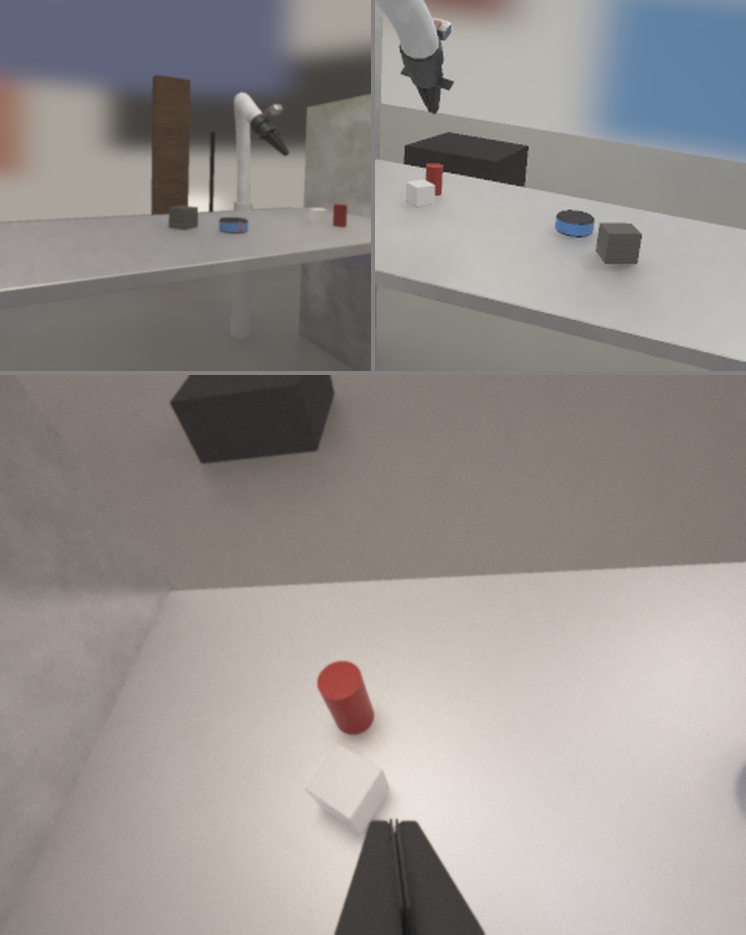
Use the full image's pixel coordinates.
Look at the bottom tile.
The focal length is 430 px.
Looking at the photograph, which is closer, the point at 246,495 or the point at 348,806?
the point at 348,806

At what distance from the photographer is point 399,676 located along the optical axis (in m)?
0.458

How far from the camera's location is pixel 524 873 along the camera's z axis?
334mm

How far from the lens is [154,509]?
1.942 metres

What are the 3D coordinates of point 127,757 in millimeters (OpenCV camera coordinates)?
(-259, 108, 454)

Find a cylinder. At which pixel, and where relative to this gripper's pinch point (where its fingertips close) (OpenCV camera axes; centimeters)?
(346, 697), offset (-2.9, -2.5, 22.8)

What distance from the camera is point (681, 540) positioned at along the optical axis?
134.0 cm

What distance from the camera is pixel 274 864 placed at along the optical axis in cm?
36.8

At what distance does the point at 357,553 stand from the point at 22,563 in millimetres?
1215

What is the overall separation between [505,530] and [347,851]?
136.3cm

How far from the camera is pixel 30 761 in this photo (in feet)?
1.305

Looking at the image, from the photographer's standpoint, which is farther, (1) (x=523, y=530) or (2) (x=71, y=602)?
(1) (x=523, y=530)

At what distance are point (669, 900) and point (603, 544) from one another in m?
1.305

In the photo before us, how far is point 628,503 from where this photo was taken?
1.474 m

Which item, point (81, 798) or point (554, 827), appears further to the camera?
point (81, 798)

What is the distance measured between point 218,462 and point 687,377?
2.137 meters

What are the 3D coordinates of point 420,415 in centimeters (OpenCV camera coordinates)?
(22.4, -113.7, 204.6)

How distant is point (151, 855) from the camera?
0.390 meters
